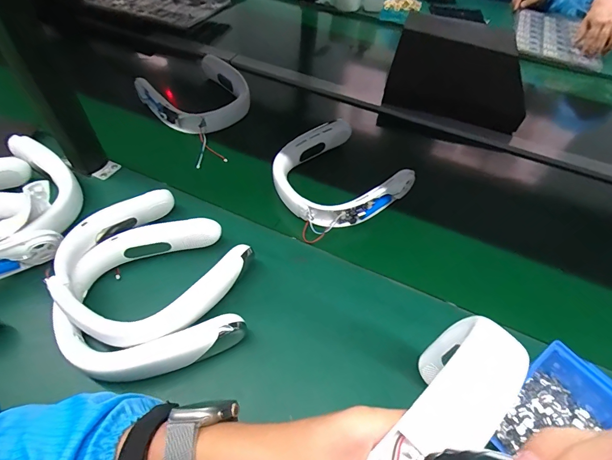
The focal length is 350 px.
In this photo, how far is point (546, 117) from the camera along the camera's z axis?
1.53 meters

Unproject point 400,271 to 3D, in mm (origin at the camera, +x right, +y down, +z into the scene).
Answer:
(145, 64, 546)

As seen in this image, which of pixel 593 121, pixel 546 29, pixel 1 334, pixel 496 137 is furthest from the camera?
pixel 593 121

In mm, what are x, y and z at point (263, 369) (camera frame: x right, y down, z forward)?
(-52, 172, 437)

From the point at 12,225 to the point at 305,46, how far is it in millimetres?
1045

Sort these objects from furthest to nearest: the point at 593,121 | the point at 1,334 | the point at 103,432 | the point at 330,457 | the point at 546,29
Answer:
the point at 593,121 → the point at 546,29 → the point at 1,334 → the point at 103,432 → the point at 330,457

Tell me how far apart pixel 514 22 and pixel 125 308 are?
1.31 meters

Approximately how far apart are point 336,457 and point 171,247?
14.22 inches

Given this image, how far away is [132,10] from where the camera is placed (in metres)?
0.93

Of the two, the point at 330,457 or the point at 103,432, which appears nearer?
the point at 330,457

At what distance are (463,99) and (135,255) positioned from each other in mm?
743

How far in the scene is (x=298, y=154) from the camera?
0.62m

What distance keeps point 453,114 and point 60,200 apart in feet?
2.52

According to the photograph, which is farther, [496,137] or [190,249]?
[496,137]

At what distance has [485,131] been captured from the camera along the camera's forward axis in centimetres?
76.7

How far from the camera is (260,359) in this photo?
43.8cm

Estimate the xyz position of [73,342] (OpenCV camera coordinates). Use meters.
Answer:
(-0.256, 0.124, 0.390)

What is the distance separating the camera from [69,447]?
0.25m

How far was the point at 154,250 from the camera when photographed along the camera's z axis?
48.0cm

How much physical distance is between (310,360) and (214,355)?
0.12 meters

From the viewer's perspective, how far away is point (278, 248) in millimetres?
517

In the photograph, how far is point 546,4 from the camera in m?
1.18

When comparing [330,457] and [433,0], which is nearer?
[330,457]
